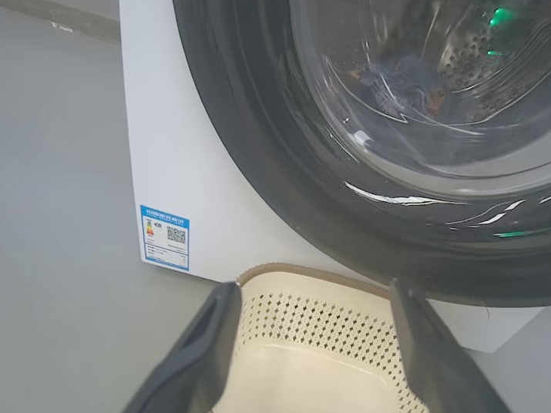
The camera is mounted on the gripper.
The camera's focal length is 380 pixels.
> Can you see whether the drum at [488, 52] or the washing machine at [173, 148] is farther from the camera?
washing machine
> Am I right that the surface at [29, 364] is closer to the camera than the surface at [65, 116], or not? (Y/N)
Y
> Can you tell how far the surface at [528, 145] is from the camera in cm? Just the number.
36.0
> What distance is there between the drum at [488, 52] and the washing machine at [173, 148] in cm? Just the number.
34.1
> The surface at [41, 360] is less than 77 cm from camera, true? (Y/N)
Y
> How much distance separates the camera from the surface at [52, 69] in cm? Just the number.
96.8
> How far is the surface at [78, 301] from where the picture was taken in cm? Just the number.
53.7
